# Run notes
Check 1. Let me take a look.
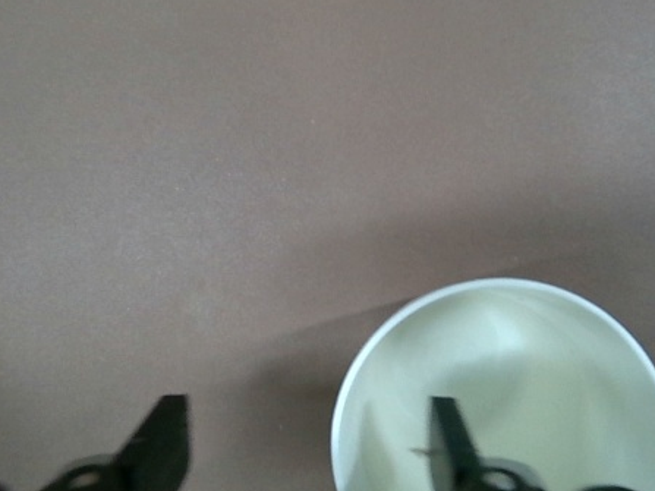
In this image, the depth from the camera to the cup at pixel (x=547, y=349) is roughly 19 centimeters.
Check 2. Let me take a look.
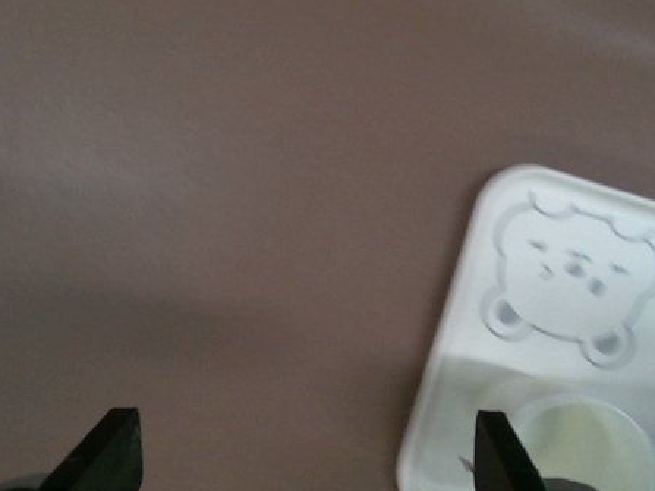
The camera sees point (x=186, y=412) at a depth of 35 centimeters.
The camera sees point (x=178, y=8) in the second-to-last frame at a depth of 22 centimeters.
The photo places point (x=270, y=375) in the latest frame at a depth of 35 centimeters.
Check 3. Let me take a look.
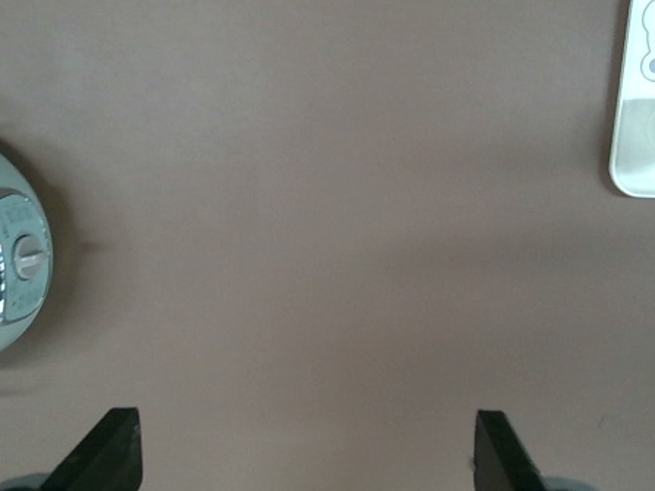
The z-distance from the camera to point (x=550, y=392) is 63 centimeters.
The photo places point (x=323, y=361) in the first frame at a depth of 21 centimeters.
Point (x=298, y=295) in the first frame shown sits 21 centimeters from the camera.
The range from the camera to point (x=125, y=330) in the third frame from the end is 22 centimeters.
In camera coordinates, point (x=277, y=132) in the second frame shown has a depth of 35 centimeters.
